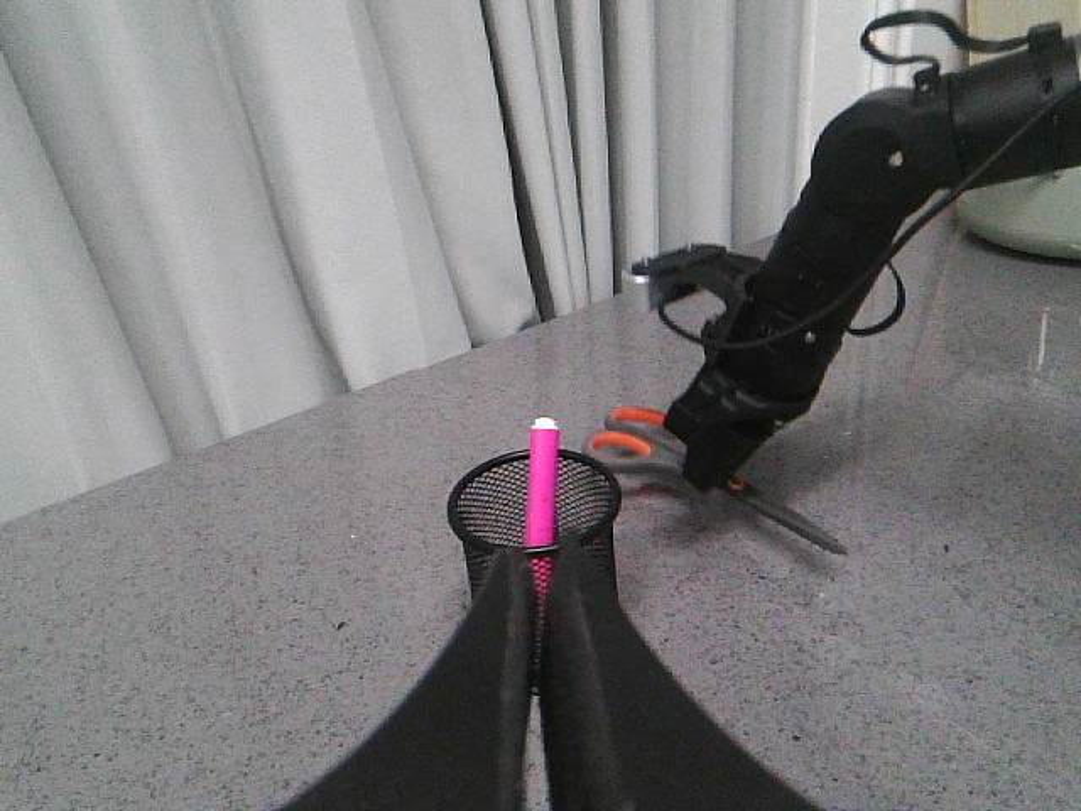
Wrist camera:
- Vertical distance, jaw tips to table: 264 mm
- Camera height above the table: 347 mm
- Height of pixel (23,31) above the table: 317 mm
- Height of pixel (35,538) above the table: 0 mm
